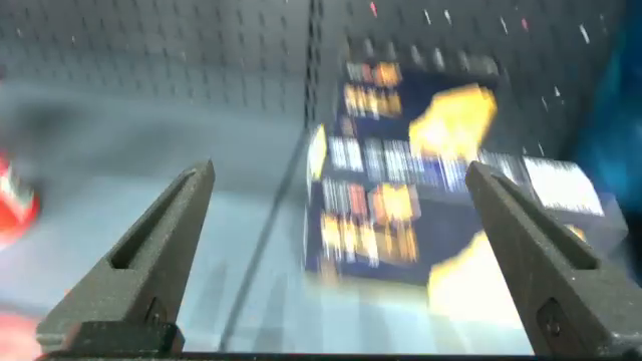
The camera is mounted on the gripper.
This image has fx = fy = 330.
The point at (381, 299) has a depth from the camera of twenty-four centimetres.
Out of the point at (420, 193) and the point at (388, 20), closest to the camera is the point at (420, 193).
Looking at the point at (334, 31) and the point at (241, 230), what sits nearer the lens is the point at (241, 230).
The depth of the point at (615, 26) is thirty-three centimetres.
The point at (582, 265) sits eight centimetres from the camera.
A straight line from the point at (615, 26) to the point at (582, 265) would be thirty-eight centimetres long.
